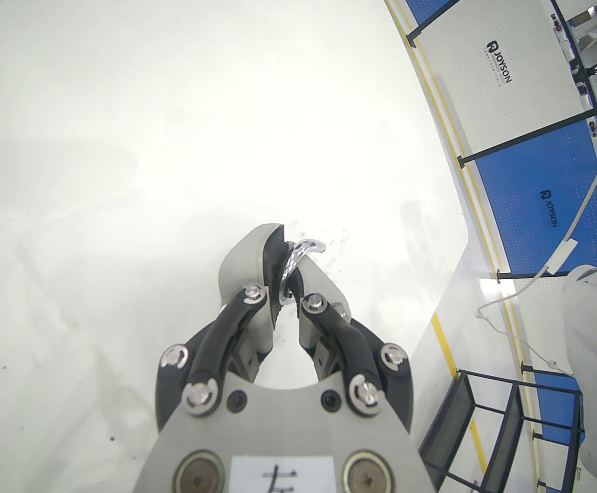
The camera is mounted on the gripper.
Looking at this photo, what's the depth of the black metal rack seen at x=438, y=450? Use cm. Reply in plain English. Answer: Seen from the camera, the black metal rack seen at x=438, y=450 lies at a depth of 143.7 centimeters.
